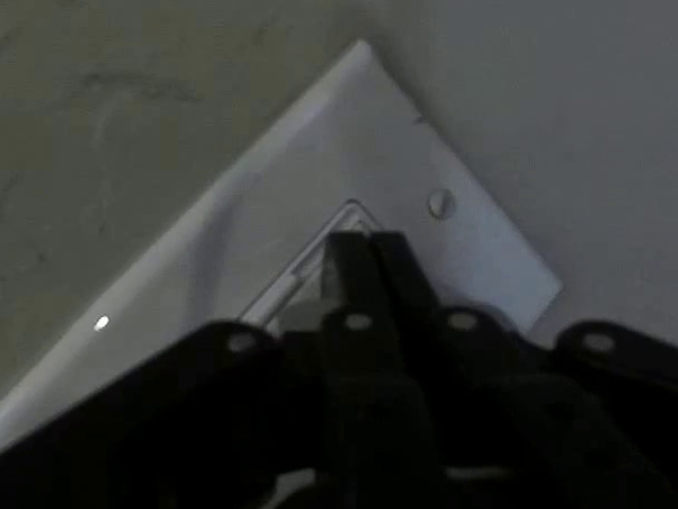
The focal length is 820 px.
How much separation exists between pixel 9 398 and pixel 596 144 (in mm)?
160

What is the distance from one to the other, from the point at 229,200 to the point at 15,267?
0.158ft

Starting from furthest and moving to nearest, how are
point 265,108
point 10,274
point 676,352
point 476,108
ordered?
point 476,108
point 265,108
point 10,274
point 676,352

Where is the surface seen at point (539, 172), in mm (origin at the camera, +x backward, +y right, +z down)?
(-219, 50, -21)

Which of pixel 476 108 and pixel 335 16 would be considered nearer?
pixel 335 16

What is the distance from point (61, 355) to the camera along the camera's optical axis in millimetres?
163

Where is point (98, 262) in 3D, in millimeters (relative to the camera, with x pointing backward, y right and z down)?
(-165, -50, 2)

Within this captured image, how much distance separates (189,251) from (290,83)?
0.145ft

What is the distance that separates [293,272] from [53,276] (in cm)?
5.4

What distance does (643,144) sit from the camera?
0.769 ft

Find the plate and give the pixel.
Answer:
(269, 169)

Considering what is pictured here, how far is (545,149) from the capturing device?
0.719 feet

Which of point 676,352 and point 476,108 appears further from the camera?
point 476,108

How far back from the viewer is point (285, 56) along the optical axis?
18.2cm

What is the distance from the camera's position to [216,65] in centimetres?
17.4

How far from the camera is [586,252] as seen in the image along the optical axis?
9.02 inches

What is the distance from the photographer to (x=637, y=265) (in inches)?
9.34

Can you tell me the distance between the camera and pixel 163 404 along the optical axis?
10.5cm
